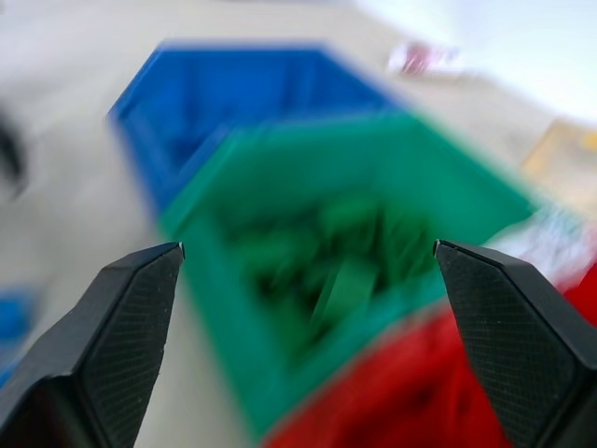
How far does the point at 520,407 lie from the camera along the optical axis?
0.219 feet

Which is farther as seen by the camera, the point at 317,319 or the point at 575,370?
the point at 317,319

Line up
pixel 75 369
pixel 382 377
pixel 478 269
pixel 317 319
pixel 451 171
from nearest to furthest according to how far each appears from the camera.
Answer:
pixel 75 369, pixel 478 269, pixel 382 377, pixel 317 319, pixel 451 171

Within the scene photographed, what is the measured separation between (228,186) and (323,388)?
109 millimetres

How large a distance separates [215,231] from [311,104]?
202 millimetres

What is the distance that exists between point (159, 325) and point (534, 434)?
7.6 cm

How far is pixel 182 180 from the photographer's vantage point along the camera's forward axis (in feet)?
0.65

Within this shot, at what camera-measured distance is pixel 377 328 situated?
0.13 m

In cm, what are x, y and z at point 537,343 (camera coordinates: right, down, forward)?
(4.2, 2.1, 6.2)

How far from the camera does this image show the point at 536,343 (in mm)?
62

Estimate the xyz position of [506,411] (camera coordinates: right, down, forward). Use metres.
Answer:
(0.041, 0.036, 0.070)

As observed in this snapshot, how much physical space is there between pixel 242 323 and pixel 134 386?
0.313 feet

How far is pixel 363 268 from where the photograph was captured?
212 mm

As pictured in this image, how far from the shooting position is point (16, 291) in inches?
7.63

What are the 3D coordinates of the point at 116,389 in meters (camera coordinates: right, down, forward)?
(-0.030, 0.028, 0.062)

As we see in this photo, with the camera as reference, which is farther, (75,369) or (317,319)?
(317,319)

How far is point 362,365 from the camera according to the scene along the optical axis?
4.87 inches

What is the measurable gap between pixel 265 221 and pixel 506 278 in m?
0.17

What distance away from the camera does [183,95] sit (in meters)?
0.28

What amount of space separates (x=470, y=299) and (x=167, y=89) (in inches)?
10.06

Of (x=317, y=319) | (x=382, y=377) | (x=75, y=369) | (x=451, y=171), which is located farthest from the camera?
(x=451, y=171)

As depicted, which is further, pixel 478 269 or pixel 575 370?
pixel 478 269

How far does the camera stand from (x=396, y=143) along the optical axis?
0.24 meters
